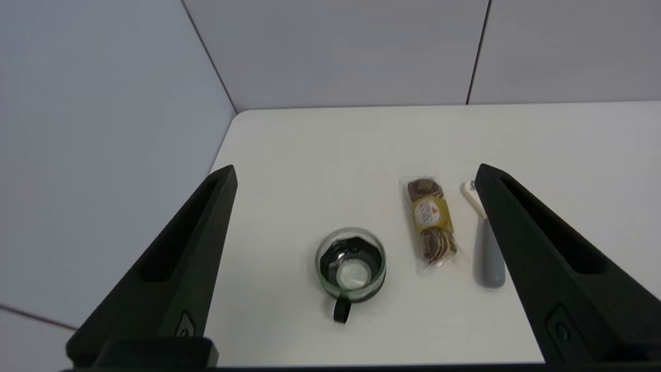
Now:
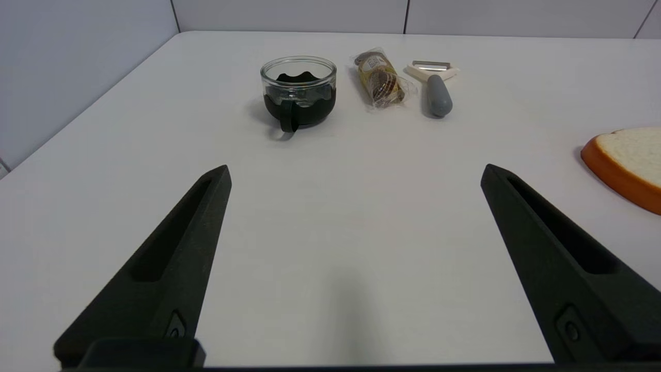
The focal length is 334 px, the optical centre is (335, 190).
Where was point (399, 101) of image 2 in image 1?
[452, 255]
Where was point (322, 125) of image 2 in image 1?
[374, 298]
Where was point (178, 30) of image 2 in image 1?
[235, 111]
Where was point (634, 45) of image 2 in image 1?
out of view
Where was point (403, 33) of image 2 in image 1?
[465, 103]
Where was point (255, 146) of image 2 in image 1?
[315, 328]
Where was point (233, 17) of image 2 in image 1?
[285, 97]
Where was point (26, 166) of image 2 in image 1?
hidden
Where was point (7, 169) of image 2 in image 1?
hidden
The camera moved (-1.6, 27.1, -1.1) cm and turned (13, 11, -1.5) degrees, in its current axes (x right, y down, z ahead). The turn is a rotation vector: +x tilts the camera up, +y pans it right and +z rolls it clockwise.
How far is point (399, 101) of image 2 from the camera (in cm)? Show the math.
Match in image 1: (452, 255)
Lens distortion: small
With the camera's turn undone = (452, 255) rotated by (-13, -11, 1.5) degrees = (387, 336)
Disparity in y = 336 - 101 = 235 px
Pixels from centre = 336 - 190 = 146 px
Depth = (focal length * move down - pixels from centre * move ahead) / disparity = (334 * 27.1 - 146 * (-1.1)) / 235 = (9051.4 - (-160.6)) / 235 = 9212 / 235 = 39.2 cm
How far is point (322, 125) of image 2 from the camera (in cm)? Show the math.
Match in image 1: (374, 298)
Lens distortion: small
With the camera's turn undone = (374, 298) rotated by (-13, -11, 1.5) degrees = (306, 390)
Disparity in y = 390 - 125 = 265 px
Pixels from centre = 390 - 190 = 200 px
Depth = (focal length * move down - pixels from centre * move ahead) / disparity = (334 * 27.1 - 200 * (-1.1)) / 265 = (9051.4 - (-220)) / 265 = 9271.4 / 265 = 35.0 cm
